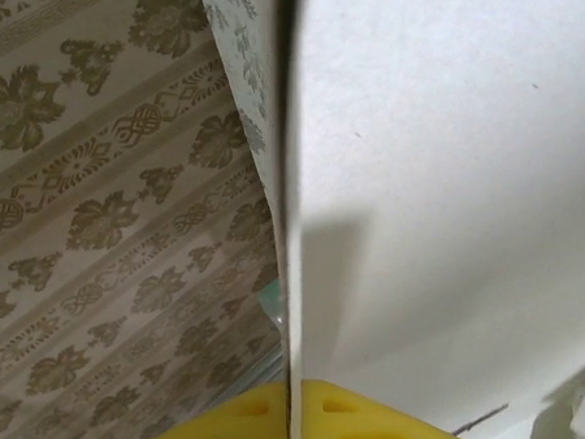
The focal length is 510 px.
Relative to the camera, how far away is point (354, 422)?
0.074 metres

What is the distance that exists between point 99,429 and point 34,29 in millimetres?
531

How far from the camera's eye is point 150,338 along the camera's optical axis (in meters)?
0.624

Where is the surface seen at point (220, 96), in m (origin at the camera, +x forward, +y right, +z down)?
(0.469, -0.067, -0.114)

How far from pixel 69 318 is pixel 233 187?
0.708ft

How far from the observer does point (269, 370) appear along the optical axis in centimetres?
87.2

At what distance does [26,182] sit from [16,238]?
2.13 inches

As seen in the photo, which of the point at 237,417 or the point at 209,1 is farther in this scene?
the point at 209,1

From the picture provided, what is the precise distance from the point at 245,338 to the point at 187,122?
0.432 metres

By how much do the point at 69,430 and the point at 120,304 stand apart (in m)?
0.203

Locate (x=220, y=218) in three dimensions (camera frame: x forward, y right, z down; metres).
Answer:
(0.579, -0.082, -0.001)

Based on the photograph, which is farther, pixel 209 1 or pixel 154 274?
pixel 154 274

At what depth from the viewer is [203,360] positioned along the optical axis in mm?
746

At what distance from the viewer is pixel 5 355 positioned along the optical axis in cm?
48.0

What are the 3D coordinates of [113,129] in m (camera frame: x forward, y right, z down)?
(0.415, -0.147, -0.074)

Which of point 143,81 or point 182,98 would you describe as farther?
point 182,98

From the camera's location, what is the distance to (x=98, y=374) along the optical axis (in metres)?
0.595

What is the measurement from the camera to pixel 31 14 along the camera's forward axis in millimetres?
323

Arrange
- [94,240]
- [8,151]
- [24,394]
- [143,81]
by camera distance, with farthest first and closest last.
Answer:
[24,394] > [94,240] > [143,81] > [8,151]

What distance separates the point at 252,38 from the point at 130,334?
390 millimetres

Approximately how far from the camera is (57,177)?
1.332 feet

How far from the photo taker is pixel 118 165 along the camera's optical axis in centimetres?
44.0

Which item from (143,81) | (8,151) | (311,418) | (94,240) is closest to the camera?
(311,418)
